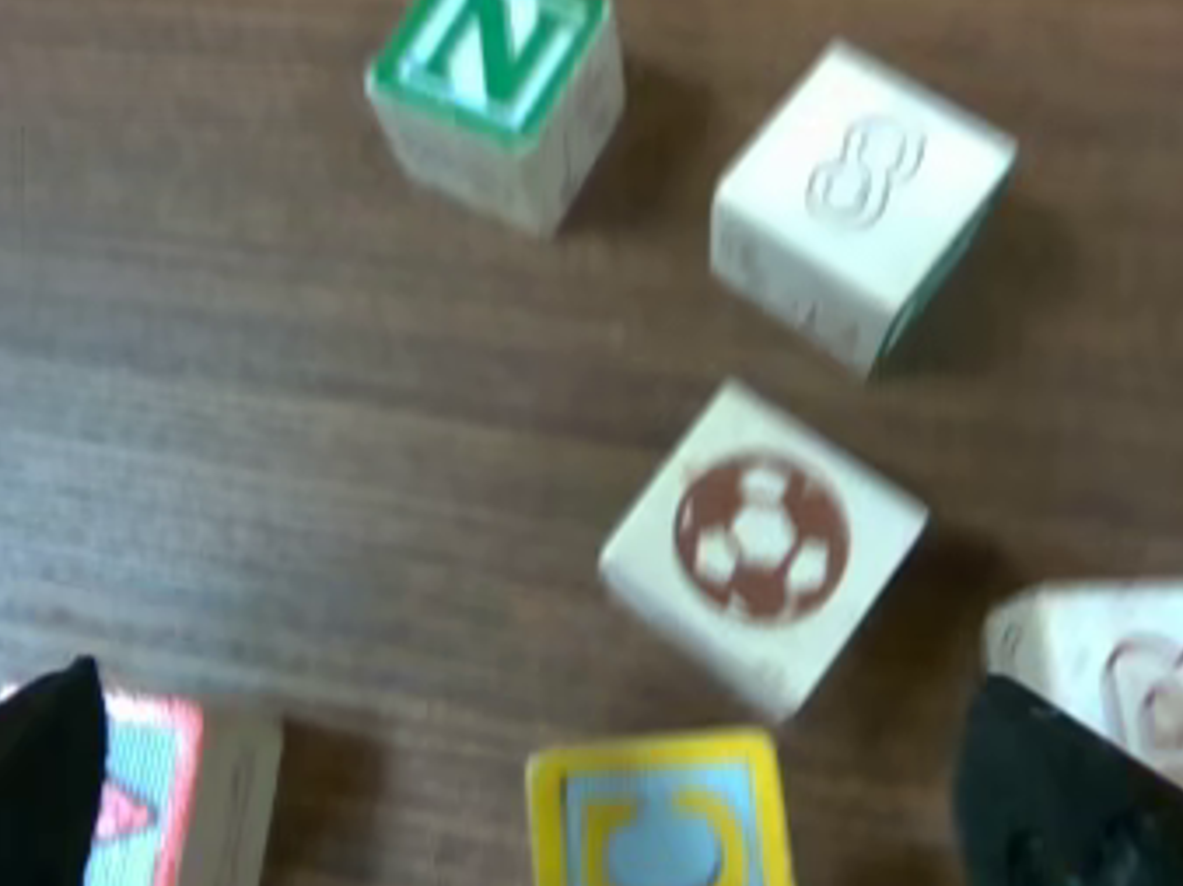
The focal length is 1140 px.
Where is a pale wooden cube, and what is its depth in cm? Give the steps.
Position in the image: (768, 530)
Edge pixels: (686, 651), (827, 446)
Apparent size = sqrt((827 - 686)^2 + (651 - 446)^2) = 249 px
Real size: about 3.1 cm
Distance = focal length * real size / apparent size = 1140 * 3.1 / 249 = 14.2 cm
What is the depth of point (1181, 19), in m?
0.19
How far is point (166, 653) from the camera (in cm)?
17.7
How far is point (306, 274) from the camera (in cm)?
19.8
